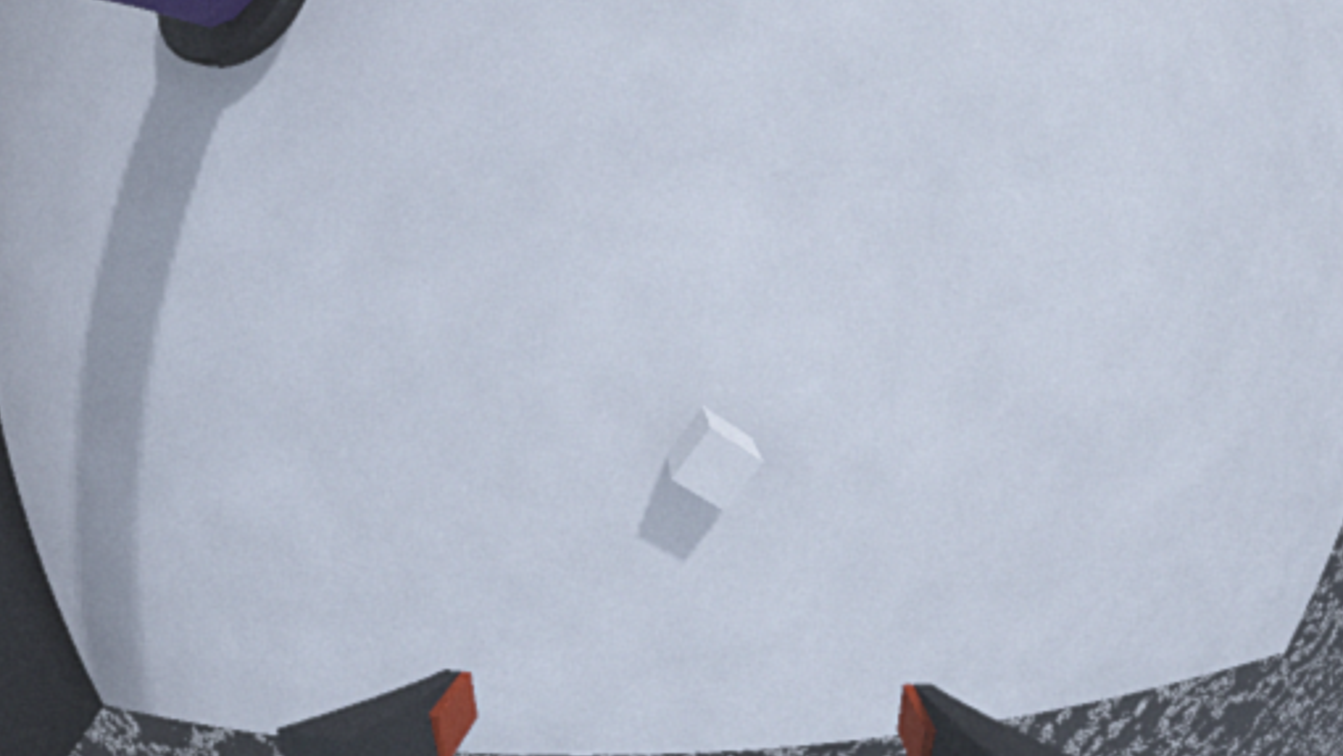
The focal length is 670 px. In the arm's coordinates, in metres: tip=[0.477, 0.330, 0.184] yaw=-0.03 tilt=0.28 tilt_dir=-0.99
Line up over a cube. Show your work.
Cube: pixel (714, 459)
Spot straight below the gripper: (644, 405)
Error right in the image: about 0.032 m
Error up in the image: about -0.018 m
Image right, in the arm's axes = (cos(yaw), sin(yaw)) = (cos(-0.03), sin(-0.03)) = (1.000, -0.030)
Image up, in the arm's axes = (-sin(yaw), cos(yaw)) = (0.030, 1.000)
Move = error right * image right + error up * image up = 0.032 * (1.000, -0.030) + (-0.018) * (0.030, 1.000) = (0.031, -0.019) m
New position = tip + move = (0.477, 0.330) + (0.031, -0.019) = (0.508, 0.311) m
Distance to move = sqrt(0.031^2 + (-0.019)^2) = 0.036 m
Lined up before moving (within 0.02 m)? 0.036 >= 0.02, so no
